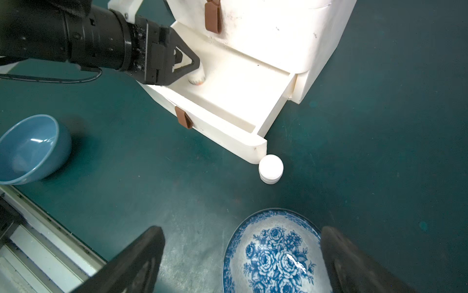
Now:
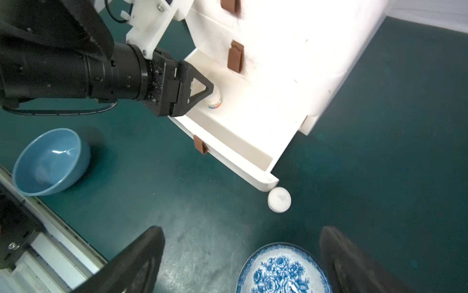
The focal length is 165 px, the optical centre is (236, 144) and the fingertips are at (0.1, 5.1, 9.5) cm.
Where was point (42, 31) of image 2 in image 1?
out of view
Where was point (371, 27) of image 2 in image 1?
out of view
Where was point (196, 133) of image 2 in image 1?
[176, 101]
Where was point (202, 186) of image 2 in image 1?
[189, 164]
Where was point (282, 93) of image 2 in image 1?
[267, 53]
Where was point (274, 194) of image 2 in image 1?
[265, 163]
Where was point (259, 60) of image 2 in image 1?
[238, 13]
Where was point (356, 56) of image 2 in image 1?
out of view
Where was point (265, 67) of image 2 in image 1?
[246, 23]
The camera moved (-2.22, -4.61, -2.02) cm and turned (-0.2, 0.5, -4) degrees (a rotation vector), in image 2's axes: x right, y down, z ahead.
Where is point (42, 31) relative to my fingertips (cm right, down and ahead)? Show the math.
Match in image 1: out of view, so can't triangulate
Depth by eye ≈ 12.7 cm
Right of the camera ≈ -15.1 cm
Down from the camera ≈ -8.1 cm
Offset = (right, down, depth) − fingertips = (-15.1, -8.1, 12.7) − (0.1, 5.1, 9.5) = (-15.2, -13.2, 3.2) cm
Between the fingers? no
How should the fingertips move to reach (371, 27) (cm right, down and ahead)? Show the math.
Match in image 1: out of view, so can't triangulate
Depth by eye ≈ 14.7 cm
Right of the camera ≈ 12.1 cm
Down from the camera ≈ -9.7 cm
Offset = (right, down, depth) − fingertips = (12.1, -9.7, 14.7) − (0.1, 5.1, 9.5) = (12.0, -14.8, 5.2) cm
Between the fingers? no
